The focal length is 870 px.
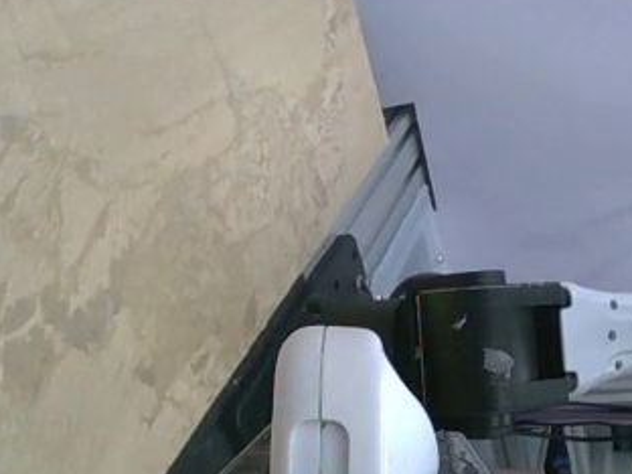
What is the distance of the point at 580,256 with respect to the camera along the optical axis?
76.4 cm

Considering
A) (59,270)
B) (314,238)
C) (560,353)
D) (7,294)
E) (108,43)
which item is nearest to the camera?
(7,294)

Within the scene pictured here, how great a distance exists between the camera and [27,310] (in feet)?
1.06

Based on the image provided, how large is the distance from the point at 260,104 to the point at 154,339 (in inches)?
6.70

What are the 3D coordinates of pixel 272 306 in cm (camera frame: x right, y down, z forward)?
(-2.3, 4.0, 49.1)

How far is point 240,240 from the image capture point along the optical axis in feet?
1.53

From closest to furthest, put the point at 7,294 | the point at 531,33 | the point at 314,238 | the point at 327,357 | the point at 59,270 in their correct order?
the point at 327,357 → the point at 7,294 → the point at 59,270 → the point at 314,238 → the point at 531,33

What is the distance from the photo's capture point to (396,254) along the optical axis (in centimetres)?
68.1

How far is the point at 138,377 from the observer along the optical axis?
376mm

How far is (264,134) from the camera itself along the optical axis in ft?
1.67

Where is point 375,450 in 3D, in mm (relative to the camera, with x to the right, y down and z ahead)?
(7, 26, 104)

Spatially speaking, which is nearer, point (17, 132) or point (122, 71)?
point (17, 132)

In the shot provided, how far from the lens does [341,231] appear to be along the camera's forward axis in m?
0.59

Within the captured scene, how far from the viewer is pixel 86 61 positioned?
1.216 feet

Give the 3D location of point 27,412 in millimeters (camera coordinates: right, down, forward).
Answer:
(-101, 62, 316)

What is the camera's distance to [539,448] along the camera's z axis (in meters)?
0.97

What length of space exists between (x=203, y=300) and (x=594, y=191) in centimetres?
42.8

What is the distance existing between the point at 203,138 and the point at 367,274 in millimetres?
211

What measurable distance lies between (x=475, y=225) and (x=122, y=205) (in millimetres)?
461

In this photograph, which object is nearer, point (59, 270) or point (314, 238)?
point (59, 270)

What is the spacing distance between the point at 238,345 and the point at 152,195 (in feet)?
0.31

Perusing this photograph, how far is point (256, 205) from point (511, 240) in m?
0.36
